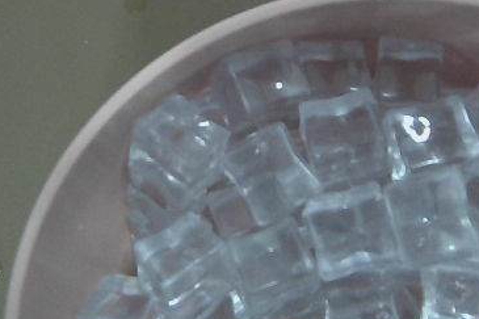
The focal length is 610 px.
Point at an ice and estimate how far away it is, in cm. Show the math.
Position in the image: (354, 212)
Endpoints: (314, 242), (390, 221)
Span in the image = √((390 − 314)² + (242 − 221)²) = 79 px
Actual span ≈ 2.5 cm
Distance = focal length × actual span ÷ span in the image = 610 × 2.5 ÷ 79 = 19.3 cm
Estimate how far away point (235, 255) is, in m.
0.193
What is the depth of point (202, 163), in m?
0.196
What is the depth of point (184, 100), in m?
0.197
